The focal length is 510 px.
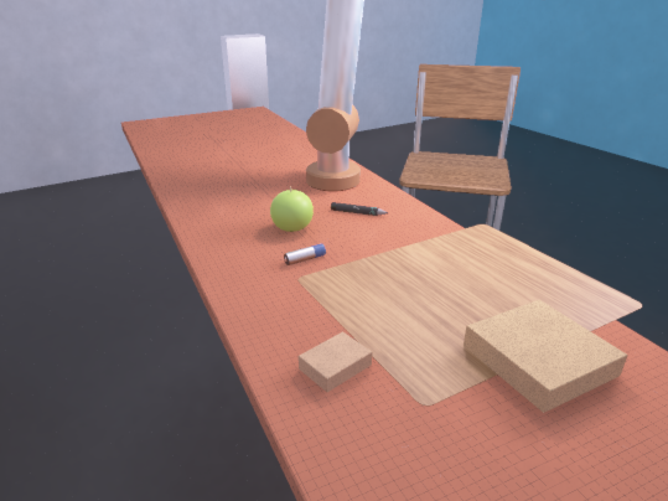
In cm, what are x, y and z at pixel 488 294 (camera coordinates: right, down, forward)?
(23.2, 6.6, 76.6)

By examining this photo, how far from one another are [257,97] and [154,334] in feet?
3.23

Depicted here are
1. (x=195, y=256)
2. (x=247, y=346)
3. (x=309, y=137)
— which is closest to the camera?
(x=247, y=346)

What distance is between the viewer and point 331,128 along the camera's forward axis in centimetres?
107.0

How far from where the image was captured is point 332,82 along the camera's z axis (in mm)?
1041

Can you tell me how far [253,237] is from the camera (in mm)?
931

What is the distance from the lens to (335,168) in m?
1.13

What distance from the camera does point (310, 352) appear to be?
2.007 ft

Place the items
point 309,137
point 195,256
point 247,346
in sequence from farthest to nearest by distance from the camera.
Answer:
1. point 309,137
2. point 195,256
3. point 247,346

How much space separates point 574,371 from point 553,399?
0.04 m

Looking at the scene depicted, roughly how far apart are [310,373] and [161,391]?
1233mm

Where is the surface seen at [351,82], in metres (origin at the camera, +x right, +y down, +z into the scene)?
(0.035, -0.345, 1.052)

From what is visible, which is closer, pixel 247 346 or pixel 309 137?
pixel 247 346

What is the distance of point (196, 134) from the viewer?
60.43 inches

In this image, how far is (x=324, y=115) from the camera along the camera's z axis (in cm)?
106.1

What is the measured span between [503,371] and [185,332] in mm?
1552

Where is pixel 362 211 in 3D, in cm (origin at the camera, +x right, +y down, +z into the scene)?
(5.6, -7.8, 101.3)

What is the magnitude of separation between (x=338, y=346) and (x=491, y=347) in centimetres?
18.3

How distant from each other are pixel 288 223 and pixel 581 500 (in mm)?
612

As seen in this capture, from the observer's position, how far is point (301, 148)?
1412 mm

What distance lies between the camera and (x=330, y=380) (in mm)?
577
